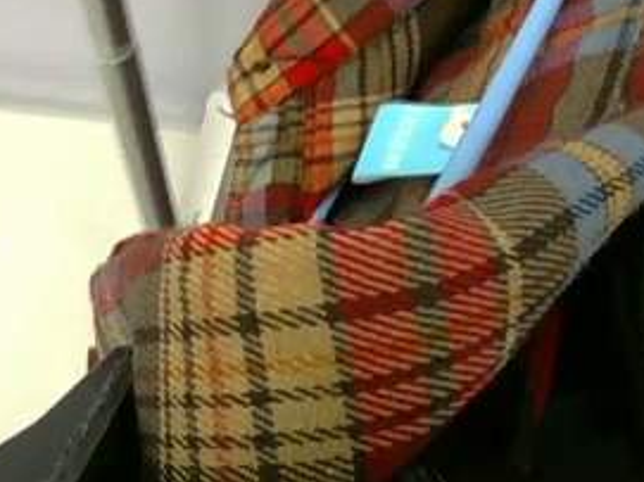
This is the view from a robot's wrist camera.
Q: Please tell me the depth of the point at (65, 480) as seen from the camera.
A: About 8.8 cm.
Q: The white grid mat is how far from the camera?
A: No white grid mat in view.
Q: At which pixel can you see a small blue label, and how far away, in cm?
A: (407, 138), 15.8 cm
